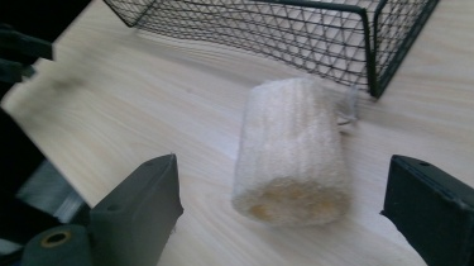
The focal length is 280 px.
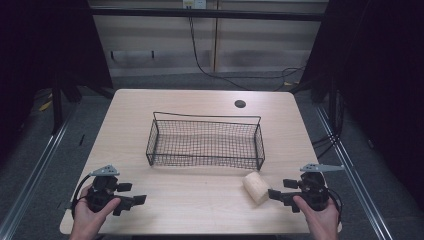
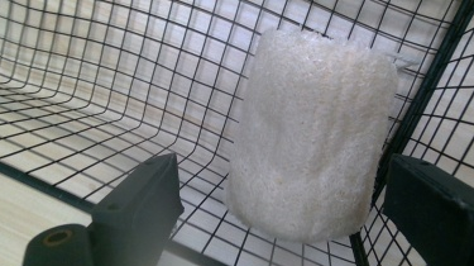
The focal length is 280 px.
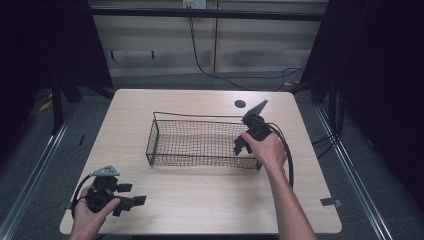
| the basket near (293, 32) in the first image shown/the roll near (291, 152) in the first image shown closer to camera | roll |
